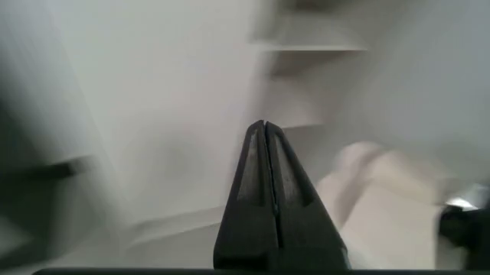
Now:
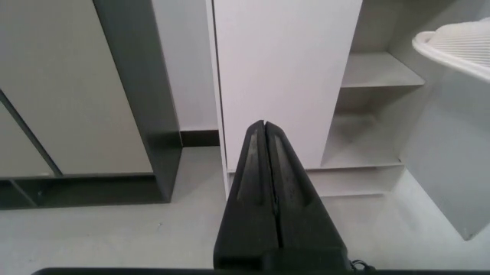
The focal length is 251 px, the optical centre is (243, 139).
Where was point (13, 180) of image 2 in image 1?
out of view
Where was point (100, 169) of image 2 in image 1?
out of view
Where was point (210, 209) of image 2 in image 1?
out of view
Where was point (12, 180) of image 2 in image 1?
out of view
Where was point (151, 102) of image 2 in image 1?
out of view
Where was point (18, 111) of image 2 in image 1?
out of view
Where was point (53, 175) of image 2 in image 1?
out of view
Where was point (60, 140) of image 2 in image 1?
out of view
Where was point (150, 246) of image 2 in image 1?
out of view
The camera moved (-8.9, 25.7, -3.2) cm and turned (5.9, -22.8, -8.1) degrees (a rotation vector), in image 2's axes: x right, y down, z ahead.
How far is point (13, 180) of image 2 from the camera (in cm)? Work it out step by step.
Match in image 1: out of view, so can't triangulate
Estimated depth ≈ 56.9 cm
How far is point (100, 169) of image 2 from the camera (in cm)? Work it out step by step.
Match in image 1: out of view, so can't triangulate
Estimated depth ≈ 54.9 cm
